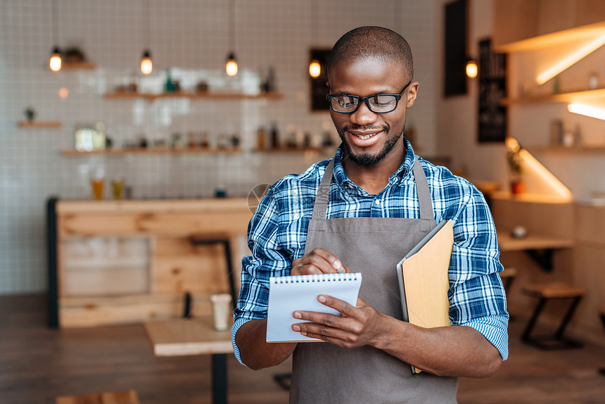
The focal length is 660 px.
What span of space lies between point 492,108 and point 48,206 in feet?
12.8

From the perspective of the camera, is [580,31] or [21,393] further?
[580,31]

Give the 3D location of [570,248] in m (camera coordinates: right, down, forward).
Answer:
(1.96, 0.34, 4.85)

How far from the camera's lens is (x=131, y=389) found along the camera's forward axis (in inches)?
147

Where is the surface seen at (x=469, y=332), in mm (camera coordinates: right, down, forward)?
(290, 227, 1151)

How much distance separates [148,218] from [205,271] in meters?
0.62

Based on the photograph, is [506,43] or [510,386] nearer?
[510,386]

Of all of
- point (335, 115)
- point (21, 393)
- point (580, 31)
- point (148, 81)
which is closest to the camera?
point (335, 115)

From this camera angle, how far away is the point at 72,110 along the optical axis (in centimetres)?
648

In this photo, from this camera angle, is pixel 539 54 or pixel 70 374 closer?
pixel 70 374

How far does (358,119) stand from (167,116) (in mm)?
5796

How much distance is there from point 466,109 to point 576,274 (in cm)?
230

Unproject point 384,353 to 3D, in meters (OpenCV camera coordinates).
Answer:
(0.15, 0.28, 1.22)

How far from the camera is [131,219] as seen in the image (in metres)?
5.18

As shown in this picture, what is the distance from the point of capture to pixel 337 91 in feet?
3.83

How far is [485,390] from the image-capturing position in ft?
12.1

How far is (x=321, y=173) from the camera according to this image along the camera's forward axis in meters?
1.29

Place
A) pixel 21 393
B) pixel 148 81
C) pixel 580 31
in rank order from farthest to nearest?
pixel 148 81
pixel 580 31
pixel 21 393

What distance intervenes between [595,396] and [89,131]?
4.99m

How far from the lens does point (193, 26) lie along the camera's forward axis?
6.72m

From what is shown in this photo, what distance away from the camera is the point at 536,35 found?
17.0 feet

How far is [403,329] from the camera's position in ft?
3.57

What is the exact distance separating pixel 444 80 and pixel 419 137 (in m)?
0.67
